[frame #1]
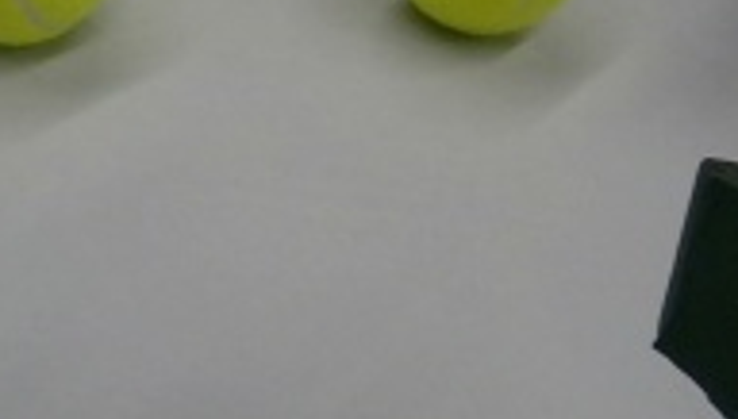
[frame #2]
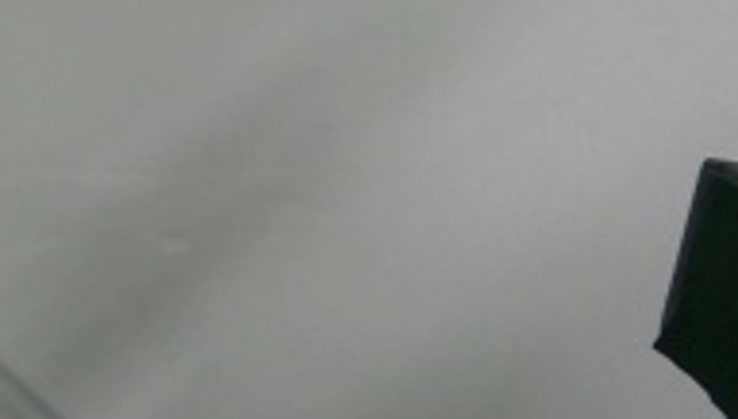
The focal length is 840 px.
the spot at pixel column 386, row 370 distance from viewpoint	0.19 metres
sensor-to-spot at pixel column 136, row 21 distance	0.17 metres
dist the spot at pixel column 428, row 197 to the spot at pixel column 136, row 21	0.07 metres
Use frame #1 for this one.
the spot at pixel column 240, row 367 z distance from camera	0.19 metres
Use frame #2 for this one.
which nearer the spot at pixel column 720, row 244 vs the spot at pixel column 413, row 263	the spot at pixel column 720, row 244
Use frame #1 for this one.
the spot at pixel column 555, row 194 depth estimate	0.26 metres
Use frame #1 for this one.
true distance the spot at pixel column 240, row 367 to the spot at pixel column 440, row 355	0.05 metres
